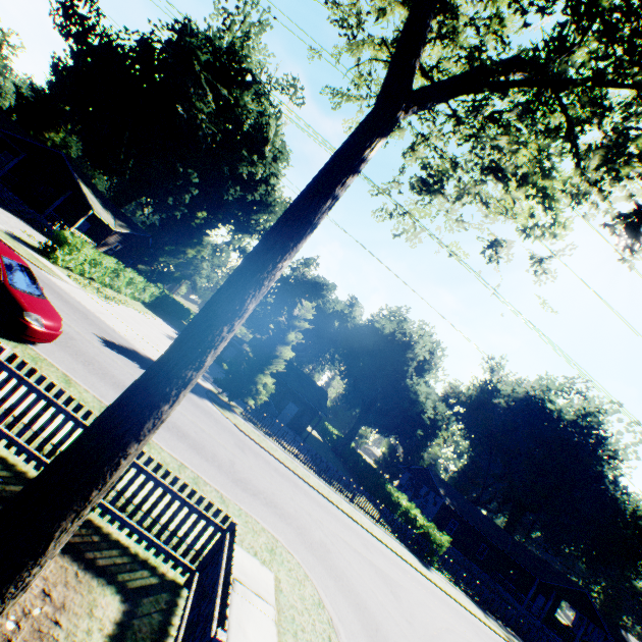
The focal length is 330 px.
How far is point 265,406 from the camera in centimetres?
2739

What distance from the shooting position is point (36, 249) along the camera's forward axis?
21.6 meters

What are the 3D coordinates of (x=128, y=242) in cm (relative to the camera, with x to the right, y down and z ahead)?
(-2272, -934, 3870)

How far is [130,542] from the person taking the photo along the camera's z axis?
5720mm

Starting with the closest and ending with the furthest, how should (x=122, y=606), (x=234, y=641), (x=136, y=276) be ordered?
(x=122, y=606) < (x=234, y=641) < (x=136, y=276)

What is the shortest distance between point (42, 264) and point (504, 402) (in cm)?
7426

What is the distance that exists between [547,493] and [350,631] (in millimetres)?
58972

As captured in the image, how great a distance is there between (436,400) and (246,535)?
35.1 meters

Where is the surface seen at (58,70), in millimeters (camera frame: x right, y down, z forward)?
(-29249, -27885, 36522)

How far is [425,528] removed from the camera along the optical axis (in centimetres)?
2419

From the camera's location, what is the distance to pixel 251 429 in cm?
2014

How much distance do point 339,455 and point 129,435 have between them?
46234 millimetres

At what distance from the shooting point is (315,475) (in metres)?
22.1

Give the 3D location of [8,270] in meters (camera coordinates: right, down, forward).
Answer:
(-8.46, -1.37, 8.88)

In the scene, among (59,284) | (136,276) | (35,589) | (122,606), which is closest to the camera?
(35,589)

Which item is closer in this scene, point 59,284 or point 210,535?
point 210,535

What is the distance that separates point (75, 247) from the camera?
21.8m

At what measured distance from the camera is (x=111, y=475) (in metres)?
3.76

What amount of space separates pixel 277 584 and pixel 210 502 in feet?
11.1

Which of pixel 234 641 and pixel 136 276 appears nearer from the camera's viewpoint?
pixel 234 641

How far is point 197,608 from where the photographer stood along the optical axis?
4730mm

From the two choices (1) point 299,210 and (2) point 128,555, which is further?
(2) point 128,555

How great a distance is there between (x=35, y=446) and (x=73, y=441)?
3.43m
